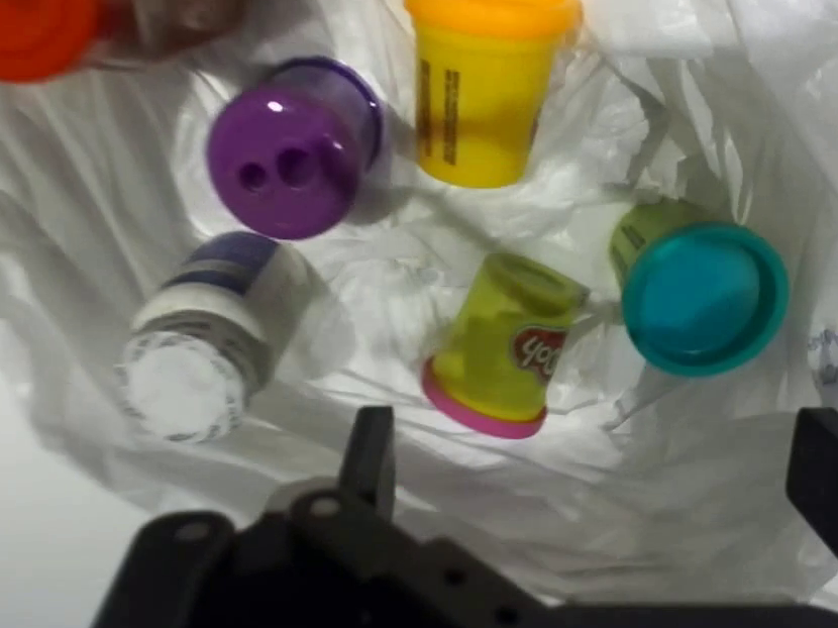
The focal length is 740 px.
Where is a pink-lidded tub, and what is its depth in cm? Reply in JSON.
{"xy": [503, 347], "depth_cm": 25.9}
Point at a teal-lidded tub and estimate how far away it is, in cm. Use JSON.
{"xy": [694, 292], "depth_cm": 22.8}
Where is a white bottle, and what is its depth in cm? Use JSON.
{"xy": [215, 322], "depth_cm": 22.6}
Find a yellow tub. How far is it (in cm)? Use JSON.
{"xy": [484, 94], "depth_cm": 21.4}
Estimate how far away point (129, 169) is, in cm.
27.4
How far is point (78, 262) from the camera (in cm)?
23.7
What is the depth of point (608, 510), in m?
0.312
